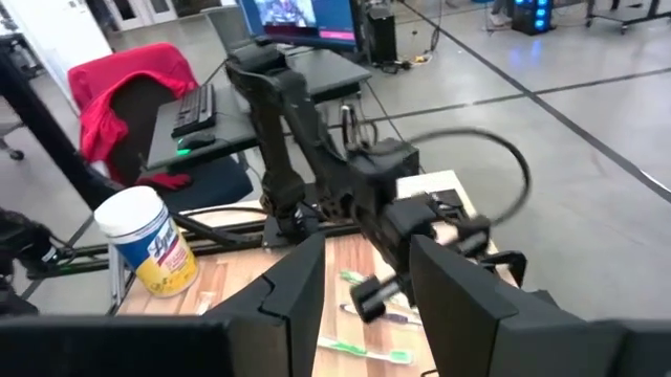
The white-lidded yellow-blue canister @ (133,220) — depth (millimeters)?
About 591 mm.

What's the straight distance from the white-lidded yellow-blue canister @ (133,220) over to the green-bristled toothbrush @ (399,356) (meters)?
~0.500 m

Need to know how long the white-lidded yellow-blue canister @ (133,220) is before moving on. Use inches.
close to 8.9 in

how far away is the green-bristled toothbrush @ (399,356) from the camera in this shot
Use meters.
The green-bristled toothbrush @ (399,356) sits about 0.519 m away.

